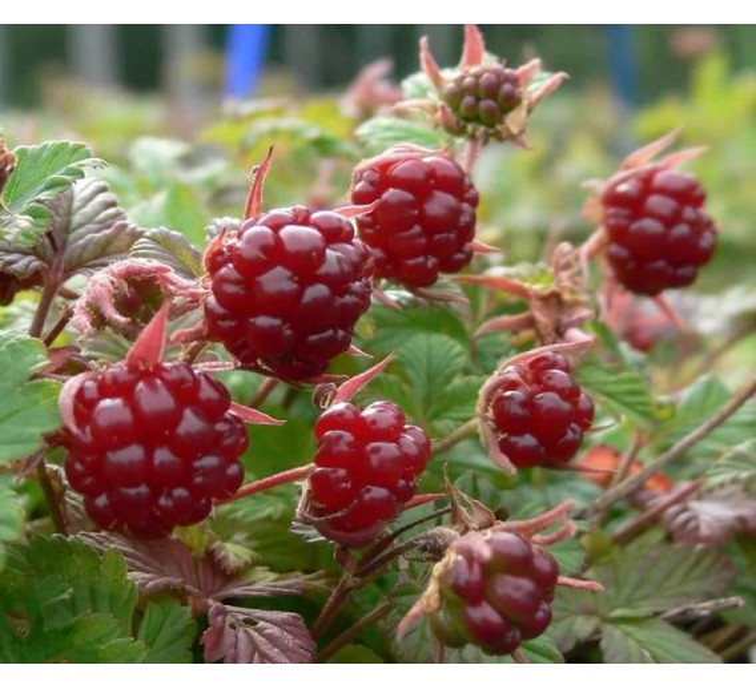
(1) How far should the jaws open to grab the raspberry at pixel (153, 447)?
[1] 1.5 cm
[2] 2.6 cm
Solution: [1]
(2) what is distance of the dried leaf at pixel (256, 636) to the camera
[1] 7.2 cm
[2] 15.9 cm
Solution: [2]
